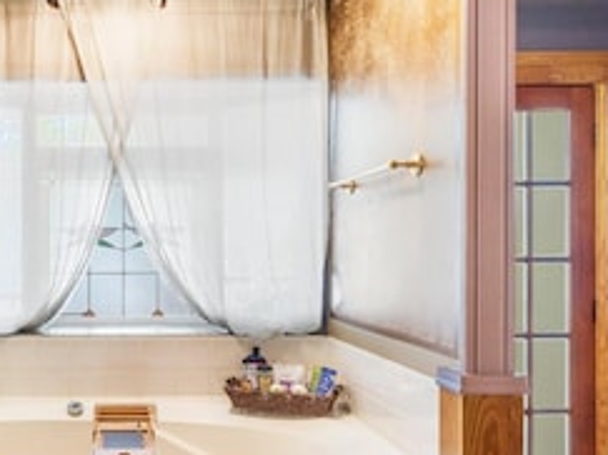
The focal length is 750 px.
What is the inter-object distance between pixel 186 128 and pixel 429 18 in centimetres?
111

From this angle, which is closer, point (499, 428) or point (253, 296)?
point (499, 428)

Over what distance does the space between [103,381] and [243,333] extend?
0.60 m

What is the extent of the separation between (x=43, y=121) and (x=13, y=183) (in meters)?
0.28

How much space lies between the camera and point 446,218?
7.03 feet

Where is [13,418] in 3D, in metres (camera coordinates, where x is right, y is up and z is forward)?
(-1.08, -0.72, 2.59)

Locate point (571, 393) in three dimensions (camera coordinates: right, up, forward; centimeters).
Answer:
(110, -72, 354)

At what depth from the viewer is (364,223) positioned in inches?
110

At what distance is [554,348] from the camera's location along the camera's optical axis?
353cm

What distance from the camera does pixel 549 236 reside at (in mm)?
3539

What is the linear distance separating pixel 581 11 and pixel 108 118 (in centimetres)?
207

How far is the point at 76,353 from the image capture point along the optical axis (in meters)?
2.90

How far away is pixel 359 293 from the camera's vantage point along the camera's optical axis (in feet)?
9.26

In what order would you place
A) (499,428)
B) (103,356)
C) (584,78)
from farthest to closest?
(584,78) > (103,356) > (499,428)

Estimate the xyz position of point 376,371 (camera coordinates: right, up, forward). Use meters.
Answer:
(0.22, -0.49, 2.62)

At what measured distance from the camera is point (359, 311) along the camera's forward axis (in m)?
2.82

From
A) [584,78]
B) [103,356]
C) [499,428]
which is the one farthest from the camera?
[584,78]

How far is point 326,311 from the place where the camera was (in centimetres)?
311

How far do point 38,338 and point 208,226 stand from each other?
2.73ft

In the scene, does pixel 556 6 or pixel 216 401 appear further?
pixel 556 6

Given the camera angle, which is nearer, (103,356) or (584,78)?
(103,356)

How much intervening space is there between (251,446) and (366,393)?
1.45 ft

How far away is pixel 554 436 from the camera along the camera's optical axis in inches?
139
